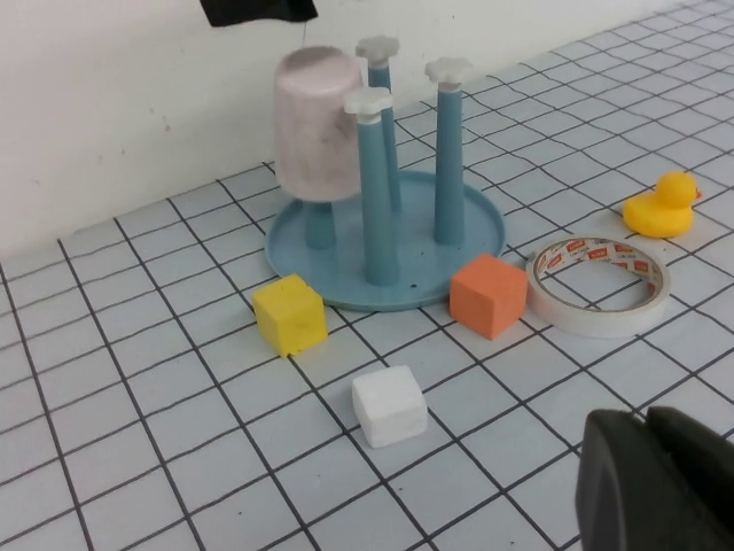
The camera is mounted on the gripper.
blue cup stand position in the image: 476,230
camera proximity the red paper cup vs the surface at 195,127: no red paper cup in this image
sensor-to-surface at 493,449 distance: 38.6 cm
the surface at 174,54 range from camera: 59.9 cm
